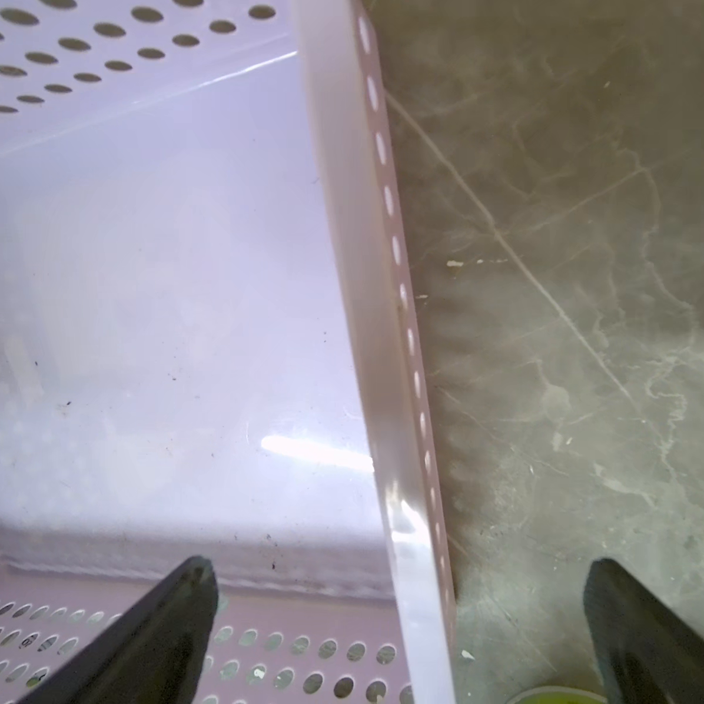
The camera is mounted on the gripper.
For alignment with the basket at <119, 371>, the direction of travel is left.
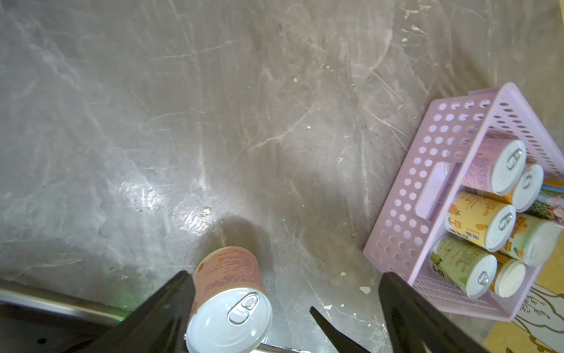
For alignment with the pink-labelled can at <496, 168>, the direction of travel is right.
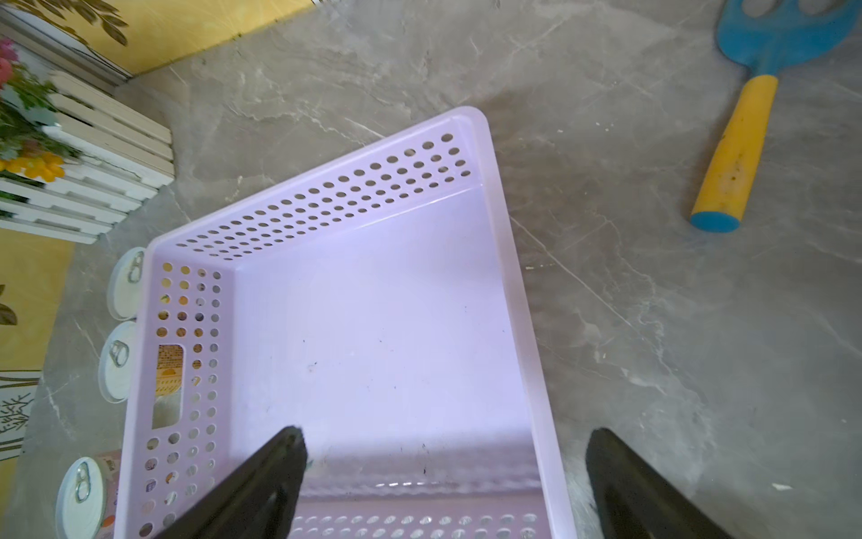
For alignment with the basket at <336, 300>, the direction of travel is left.
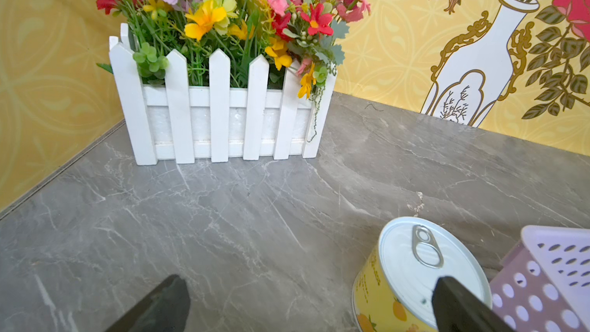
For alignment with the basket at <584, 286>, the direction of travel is right.
